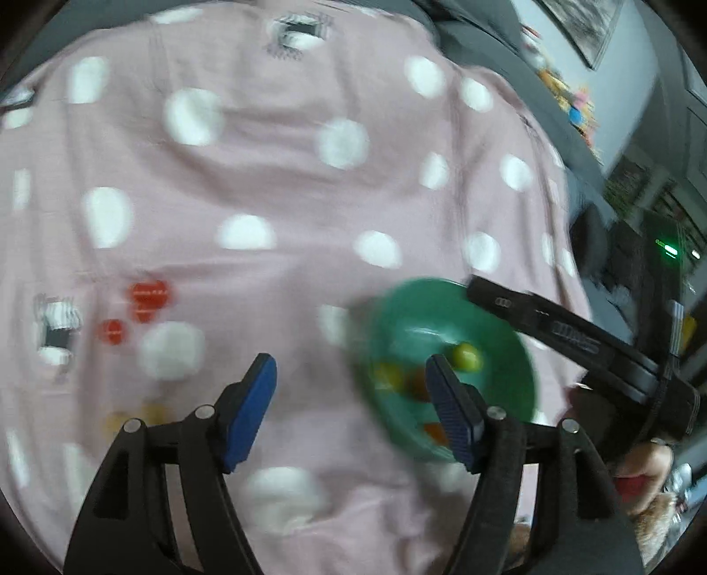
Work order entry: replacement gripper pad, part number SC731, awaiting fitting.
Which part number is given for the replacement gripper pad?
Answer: SC731
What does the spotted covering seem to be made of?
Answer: It seems to be made of soft, wrinkled fabric.
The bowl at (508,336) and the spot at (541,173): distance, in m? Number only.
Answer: 0.432
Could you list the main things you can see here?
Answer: I can see a green bowl with small colourful items in it, some small red and yellowish items, a polka-dot cloth, black-and-white printed markers, and black gripper parts.
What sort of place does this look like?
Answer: It looks like a room inside a home, with a sofa and a framed picture on the wall.
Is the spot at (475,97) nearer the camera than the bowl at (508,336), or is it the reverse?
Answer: bowl at (508,336)
